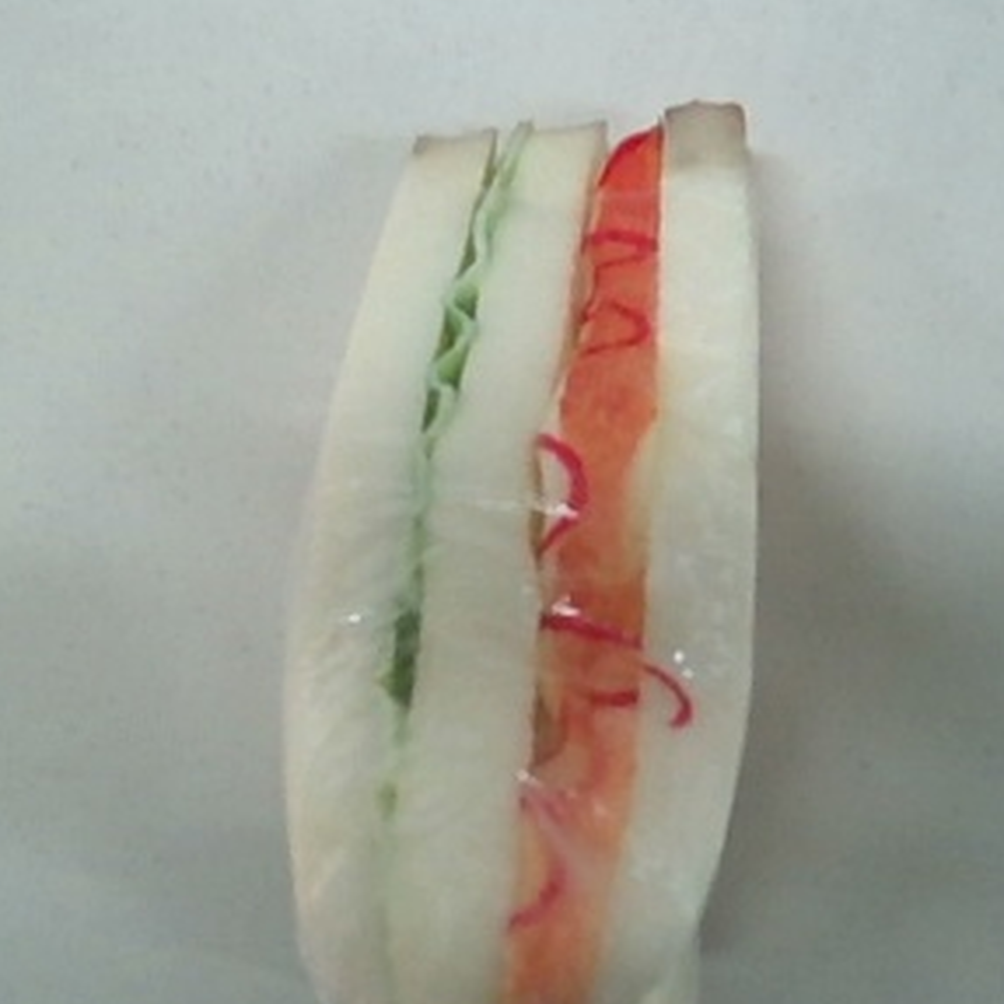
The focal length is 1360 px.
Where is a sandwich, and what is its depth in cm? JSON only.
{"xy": [526, 620], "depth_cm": 13.2}
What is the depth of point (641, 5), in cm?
19.5
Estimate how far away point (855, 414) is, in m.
0.207
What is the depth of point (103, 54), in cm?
20.4
